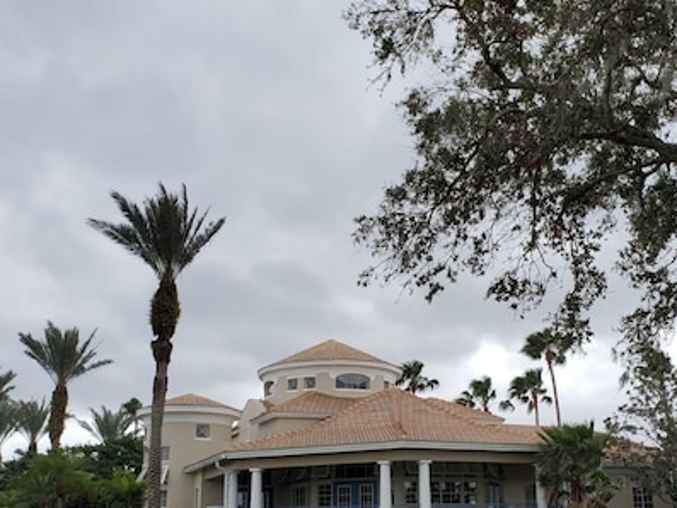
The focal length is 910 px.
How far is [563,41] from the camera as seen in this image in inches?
445

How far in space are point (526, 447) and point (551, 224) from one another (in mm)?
17473

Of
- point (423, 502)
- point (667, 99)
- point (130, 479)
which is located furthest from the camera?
point (130, 479)

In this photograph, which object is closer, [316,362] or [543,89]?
[543,89]

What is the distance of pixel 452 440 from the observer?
27.6m

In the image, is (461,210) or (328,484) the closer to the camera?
(461,210)

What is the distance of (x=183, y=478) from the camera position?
38195 millimetres

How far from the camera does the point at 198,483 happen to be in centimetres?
3736

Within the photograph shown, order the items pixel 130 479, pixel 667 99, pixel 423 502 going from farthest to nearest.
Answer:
pixel 130 479
pixel 423 502
pixel 667 99

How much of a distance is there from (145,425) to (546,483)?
21.2 metres

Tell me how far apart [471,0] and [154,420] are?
73.2 feet

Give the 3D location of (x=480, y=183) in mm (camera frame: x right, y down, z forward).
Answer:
(1854, -926, 11769)

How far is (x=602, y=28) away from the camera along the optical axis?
1042cm

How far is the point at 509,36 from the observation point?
1163 centimetres

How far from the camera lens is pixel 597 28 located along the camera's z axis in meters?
10.5

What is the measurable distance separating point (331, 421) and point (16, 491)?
12335 millimetres

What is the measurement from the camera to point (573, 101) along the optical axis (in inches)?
415

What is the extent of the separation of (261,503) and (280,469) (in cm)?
161

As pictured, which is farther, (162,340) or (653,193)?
(162,340)

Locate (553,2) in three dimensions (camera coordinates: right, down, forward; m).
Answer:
(2.82, -3.30, 11.77)

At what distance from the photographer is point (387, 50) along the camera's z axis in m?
11.8

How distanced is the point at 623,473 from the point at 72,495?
66.1 feet

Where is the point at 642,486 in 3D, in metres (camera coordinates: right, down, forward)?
(11.08, 8.50, 32.33)
